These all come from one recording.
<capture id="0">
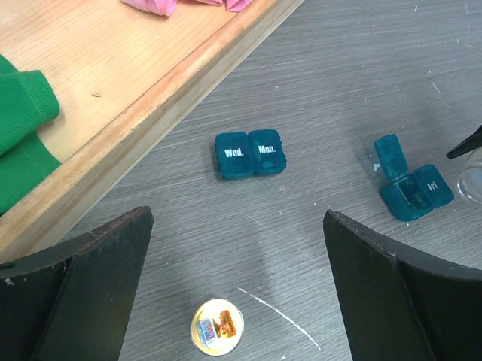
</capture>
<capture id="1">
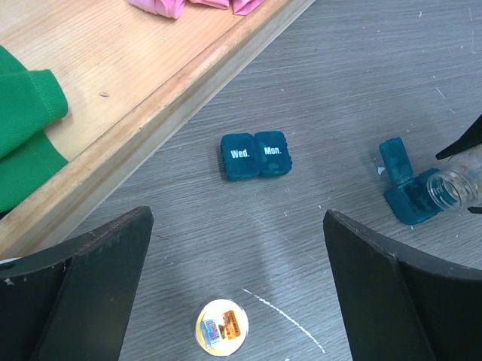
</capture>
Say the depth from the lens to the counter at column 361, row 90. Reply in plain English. By my estimate, the counter at column 361, row 90 is 335 millimetres from the camera.
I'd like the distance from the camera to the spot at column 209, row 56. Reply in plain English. The estimated depth of the spot at column 209, row 56 from the camera is 244 millimetres.
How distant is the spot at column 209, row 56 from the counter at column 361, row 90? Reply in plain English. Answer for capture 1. A straight line from the counter at column 361, row 90 to the spot at column 209, row 56 would be 188 millimetres long.
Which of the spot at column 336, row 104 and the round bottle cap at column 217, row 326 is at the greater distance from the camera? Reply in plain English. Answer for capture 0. Given the spot at column 336, row 104 and the round bottle cap at column 217, row 326, the farther one from the lens is the spot at column 336, row 104.
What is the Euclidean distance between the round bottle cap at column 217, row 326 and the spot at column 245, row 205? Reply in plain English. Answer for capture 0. The Euclidean distance from the round bottle cap at column 217, row 326 to the spot at column 245, row 205 measures 99 millimetres.
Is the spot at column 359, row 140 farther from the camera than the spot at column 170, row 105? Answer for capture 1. Yes.
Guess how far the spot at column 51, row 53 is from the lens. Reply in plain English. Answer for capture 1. In camera coordinates, the spot at column 51, row 53 has a depth of 271 millimetres.
